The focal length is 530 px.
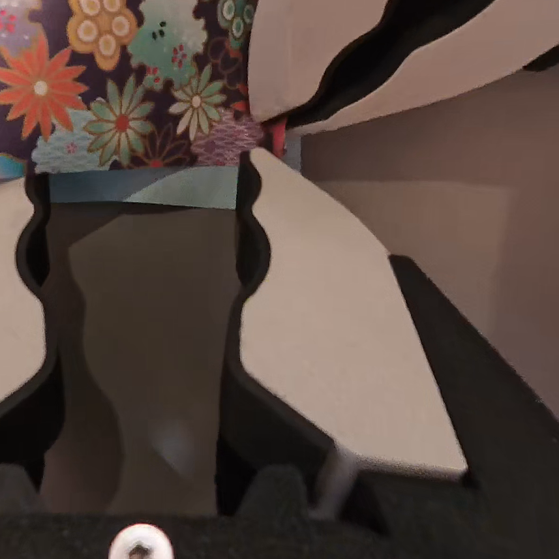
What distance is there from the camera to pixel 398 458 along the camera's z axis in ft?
0.231

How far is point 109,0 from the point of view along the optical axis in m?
0.101

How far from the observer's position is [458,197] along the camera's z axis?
0.520 ft

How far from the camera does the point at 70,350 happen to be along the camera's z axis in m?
0.132

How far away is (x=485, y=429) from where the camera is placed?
0.250ft

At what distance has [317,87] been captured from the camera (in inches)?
4.74
